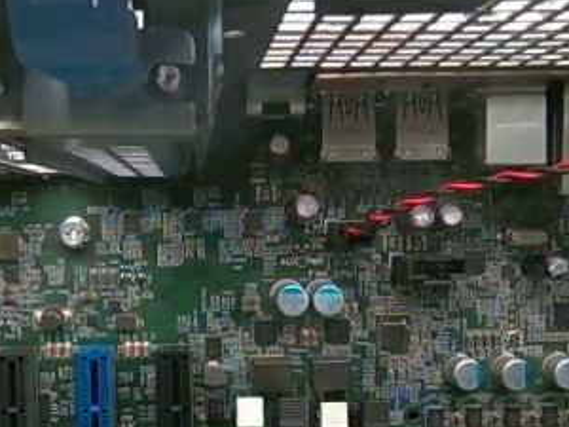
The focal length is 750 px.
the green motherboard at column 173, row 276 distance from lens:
0.195 meters
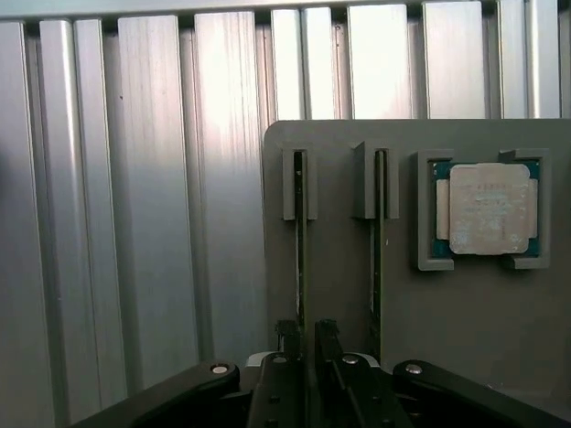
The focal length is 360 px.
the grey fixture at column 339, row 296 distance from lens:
0.183 meters
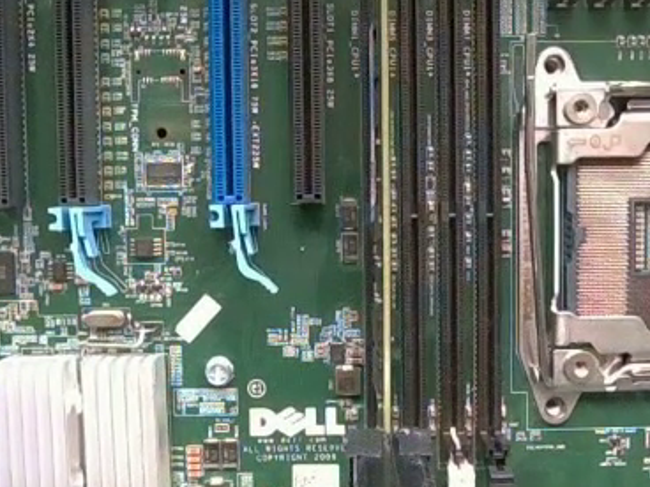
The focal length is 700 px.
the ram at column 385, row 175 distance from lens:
0.166 meters
